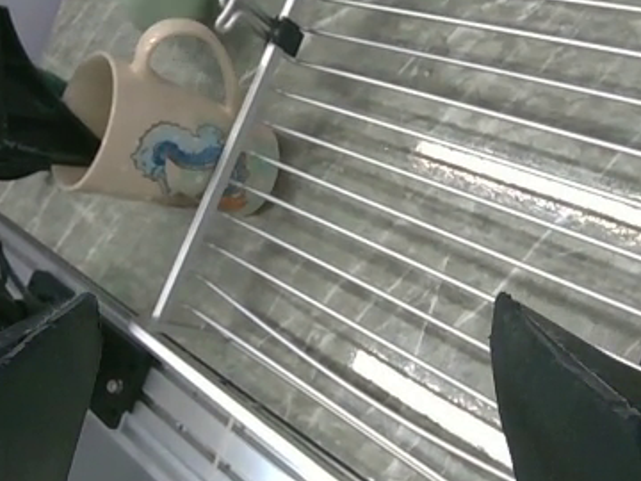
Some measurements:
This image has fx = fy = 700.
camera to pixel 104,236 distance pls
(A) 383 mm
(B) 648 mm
(B)

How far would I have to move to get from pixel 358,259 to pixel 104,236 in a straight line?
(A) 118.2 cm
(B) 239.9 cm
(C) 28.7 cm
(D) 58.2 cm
(C)

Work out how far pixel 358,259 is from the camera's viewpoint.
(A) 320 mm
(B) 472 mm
(B)

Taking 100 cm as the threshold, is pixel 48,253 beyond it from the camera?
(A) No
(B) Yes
(A)

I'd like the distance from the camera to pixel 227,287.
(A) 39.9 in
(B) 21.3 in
(B)

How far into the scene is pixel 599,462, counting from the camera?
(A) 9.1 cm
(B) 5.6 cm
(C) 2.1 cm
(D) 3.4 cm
(A)

